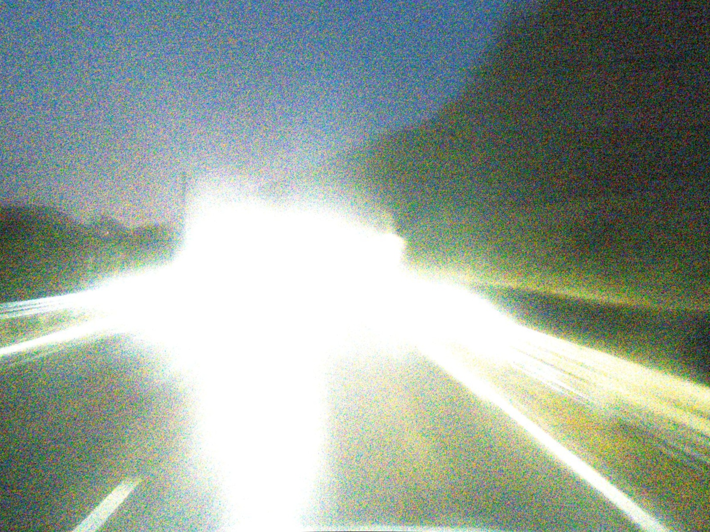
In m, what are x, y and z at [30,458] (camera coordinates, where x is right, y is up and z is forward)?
(-2.62, -1.48, 5.81)

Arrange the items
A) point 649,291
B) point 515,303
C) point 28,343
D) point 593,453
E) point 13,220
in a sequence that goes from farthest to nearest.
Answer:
point 515,303, point 13,220, point 28,343, point 649,291, point 593,453

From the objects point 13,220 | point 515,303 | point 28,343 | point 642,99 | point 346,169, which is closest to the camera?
point 28,343

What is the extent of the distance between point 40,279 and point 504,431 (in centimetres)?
1422

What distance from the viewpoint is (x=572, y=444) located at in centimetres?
631

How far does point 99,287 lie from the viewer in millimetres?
22514

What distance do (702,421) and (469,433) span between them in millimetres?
2440

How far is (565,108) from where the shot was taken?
152ft

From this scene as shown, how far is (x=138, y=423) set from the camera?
6.87 meters

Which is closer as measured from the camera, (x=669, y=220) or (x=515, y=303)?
(x=669, y=220)

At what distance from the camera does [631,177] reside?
118 feet

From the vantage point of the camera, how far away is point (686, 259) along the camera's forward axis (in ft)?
41.9

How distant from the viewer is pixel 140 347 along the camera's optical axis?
1313 centimetres

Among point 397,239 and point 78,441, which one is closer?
point 78,441

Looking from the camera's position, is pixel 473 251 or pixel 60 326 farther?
pixel 473 251

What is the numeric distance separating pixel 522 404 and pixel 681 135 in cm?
2882

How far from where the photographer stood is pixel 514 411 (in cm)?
771

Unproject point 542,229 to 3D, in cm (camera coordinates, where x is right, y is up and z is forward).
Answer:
(729, 136, 2783)

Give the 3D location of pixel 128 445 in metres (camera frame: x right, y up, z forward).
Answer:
(-1.96, -1.48, 6.22)

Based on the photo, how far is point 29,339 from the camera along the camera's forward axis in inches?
568

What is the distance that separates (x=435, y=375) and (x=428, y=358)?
1.58 m

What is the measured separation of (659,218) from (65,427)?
15.0 metres

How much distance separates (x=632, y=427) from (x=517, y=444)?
39.7 inches
